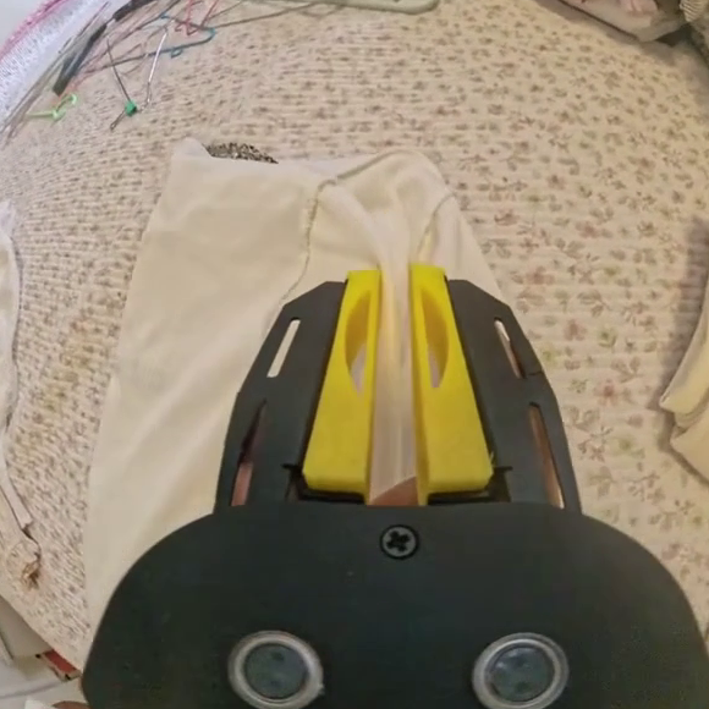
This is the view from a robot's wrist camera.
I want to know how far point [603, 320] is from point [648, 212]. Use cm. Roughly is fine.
Approx. 11 centimeters
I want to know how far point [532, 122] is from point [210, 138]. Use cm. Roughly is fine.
Approx. 34 centimeters
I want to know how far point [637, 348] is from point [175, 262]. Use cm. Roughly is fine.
Approx. 37 centimeters
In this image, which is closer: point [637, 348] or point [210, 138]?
Point [637, 348]
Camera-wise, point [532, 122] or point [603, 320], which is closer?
Point [603, 320]
